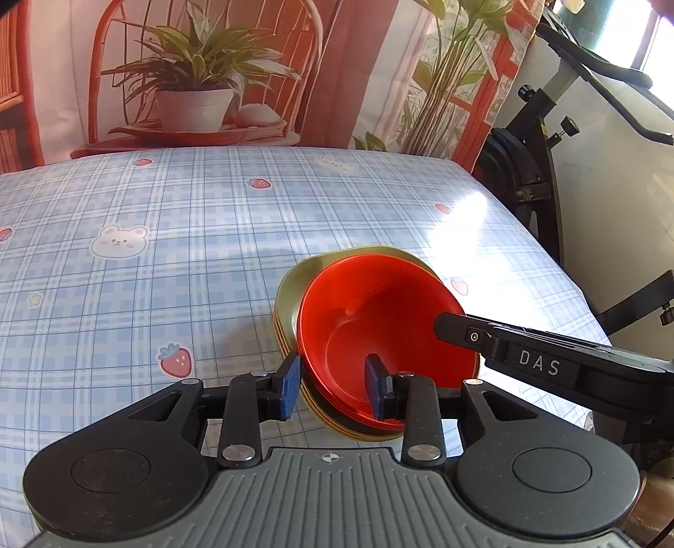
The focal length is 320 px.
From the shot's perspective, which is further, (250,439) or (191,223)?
(191,223)

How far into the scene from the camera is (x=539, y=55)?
0.735m

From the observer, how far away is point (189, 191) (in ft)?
1.134

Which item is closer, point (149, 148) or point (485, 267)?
point (485, 267)

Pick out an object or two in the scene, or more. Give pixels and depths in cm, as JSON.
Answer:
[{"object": "olive-green dish", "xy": [291, 291], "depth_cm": 21.8}, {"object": "exercise bike", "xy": [548, 139], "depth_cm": 63.9}, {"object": "printed backdrop", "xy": [198, 76], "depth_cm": 41.7}, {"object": "blue checked tablecloth", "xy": [169, 236], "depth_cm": 29.2}]

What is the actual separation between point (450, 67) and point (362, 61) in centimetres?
21.0

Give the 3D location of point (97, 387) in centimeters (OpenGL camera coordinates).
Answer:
(-17.4, -7.7, -17.9)

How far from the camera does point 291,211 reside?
0.362 meters

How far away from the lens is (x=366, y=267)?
0.670 feet

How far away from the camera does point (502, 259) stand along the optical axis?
0.409 metres

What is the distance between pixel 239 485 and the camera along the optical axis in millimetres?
49

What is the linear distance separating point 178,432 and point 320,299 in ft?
0.437

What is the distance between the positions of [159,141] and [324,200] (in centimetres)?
36.1

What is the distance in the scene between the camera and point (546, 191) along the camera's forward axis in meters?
0.673

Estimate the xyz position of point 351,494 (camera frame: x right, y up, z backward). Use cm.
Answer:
(0.4, -3.8, -4.8)

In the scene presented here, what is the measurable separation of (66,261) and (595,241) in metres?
1.297

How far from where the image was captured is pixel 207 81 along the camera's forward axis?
1.416 feet

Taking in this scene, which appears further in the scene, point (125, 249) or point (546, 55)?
point (546, 55)
